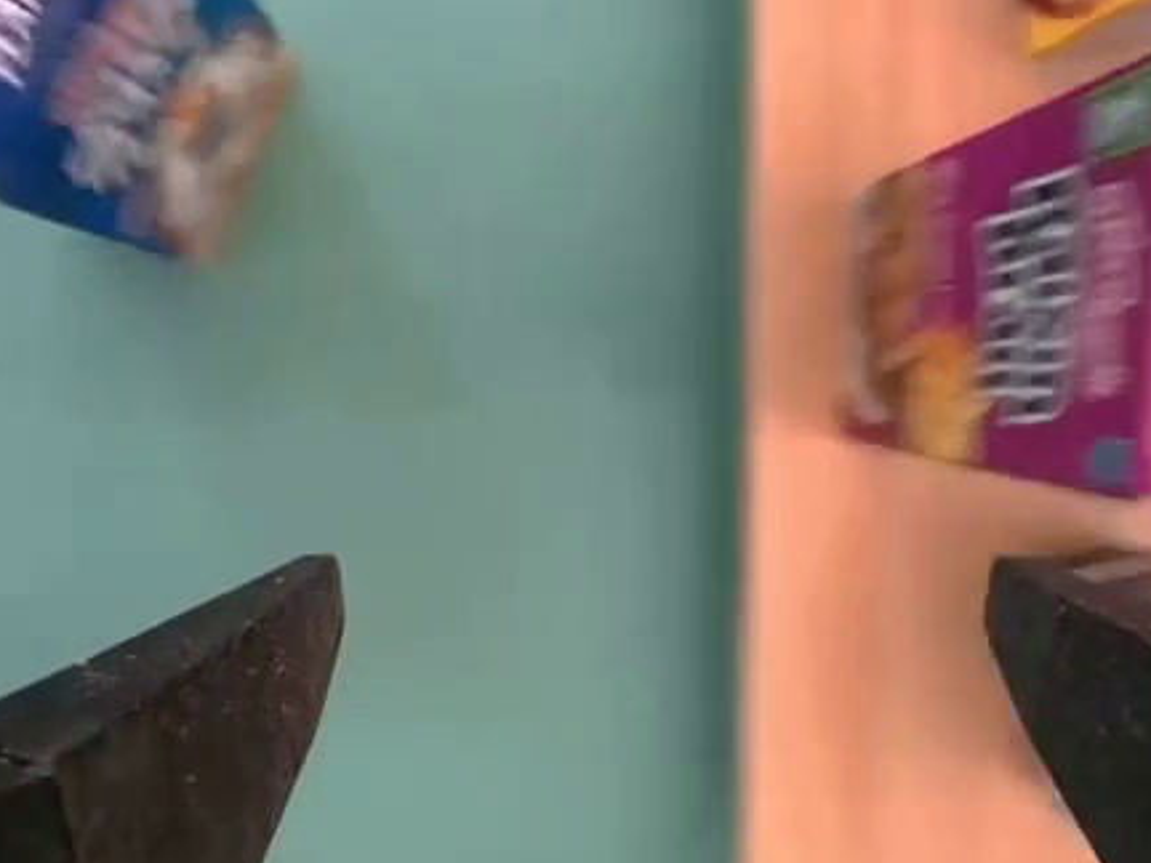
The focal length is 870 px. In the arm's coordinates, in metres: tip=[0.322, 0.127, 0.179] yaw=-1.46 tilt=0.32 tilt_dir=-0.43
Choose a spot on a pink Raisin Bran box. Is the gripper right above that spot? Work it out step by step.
Pink Raisin Bran box: at (1131, 259)
Spot straight below the gripper: (530, 460)
Gap right in the image ≈ 0.086 m
Gap up in the image ≈ 0.047 m
Image right, in the arm's axes = (cos(yaw), sin(yaw)) = (cos(-1.46), sin(-1.46)) = (0.111, -0.994)
Image up, in the arm's axes = (-sin(yaw), cos(yaw)) = (0.994, 0.111)
Move = gap right × image right + gap up × image up = 0.086 × (0.111, -0.994) + 0.047 × (0.994, 0.111) = (0.056, -0.080) m
Goal = tip + move = (0.322, 0.127) + (0.056, -0.080) = (0.378, 0.047) m
Length of the move = √(0.056² + (-0.080)²) = 0.098 m
Lined up (within 0.02 m)? 0.098 ≥ 0.02, so no
